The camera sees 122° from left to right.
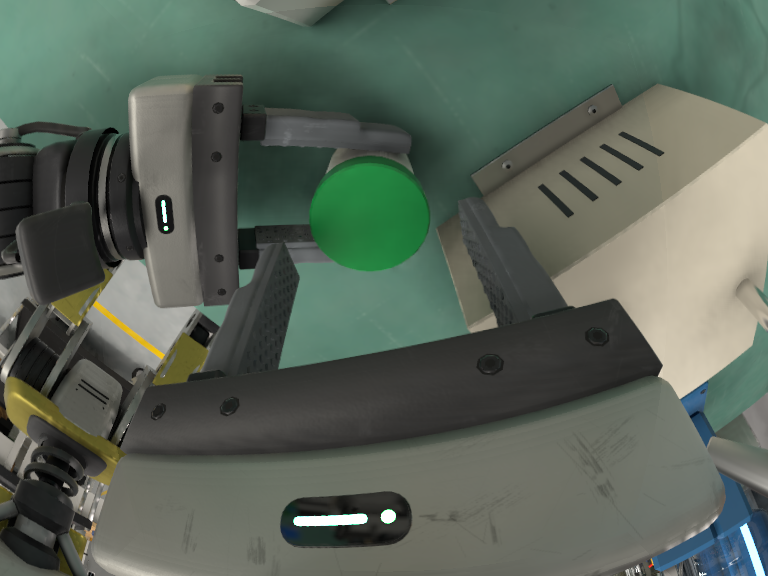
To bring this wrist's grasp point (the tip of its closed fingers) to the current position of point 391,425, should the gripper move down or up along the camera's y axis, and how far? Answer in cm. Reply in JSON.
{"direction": "down", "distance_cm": 4.2}

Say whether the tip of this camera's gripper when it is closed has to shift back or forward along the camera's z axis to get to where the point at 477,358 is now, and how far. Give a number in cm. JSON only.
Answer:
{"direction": "back", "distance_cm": 9.0}

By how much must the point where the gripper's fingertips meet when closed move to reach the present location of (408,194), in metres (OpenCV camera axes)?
(0.015, -0.021, 0.004)

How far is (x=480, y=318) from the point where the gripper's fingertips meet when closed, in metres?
0.06

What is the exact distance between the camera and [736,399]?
486mm

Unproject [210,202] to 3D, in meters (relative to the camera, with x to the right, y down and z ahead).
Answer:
(-0.075, -0.037, 0.142)

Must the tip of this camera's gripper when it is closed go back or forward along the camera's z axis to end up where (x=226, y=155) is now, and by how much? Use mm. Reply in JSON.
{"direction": "back", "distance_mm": 19}

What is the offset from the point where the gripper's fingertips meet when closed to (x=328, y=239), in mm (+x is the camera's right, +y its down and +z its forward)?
(-22, -3, 16)

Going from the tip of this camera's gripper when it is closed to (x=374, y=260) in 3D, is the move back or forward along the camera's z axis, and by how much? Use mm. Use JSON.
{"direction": "forward", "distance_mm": 24}

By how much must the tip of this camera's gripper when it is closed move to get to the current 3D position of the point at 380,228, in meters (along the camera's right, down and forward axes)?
(0.003, -0.007, 0.013)

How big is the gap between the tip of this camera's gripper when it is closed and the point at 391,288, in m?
0.12

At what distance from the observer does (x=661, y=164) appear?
136 mm

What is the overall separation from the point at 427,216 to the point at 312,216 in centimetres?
5.2

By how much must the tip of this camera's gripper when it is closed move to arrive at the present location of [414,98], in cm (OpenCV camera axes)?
(2.2, -9.0, 3.9)

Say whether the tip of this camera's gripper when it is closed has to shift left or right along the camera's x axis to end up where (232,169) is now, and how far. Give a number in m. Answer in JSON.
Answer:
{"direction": "left", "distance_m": 0.059}

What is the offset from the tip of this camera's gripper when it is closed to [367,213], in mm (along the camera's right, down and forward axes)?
(-3, -13, 9)

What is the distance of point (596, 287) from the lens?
0.496 feet

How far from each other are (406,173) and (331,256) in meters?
0.05

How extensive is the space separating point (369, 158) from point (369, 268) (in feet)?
0.18

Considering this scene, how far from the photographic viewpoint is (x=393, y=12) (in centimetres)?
15.8
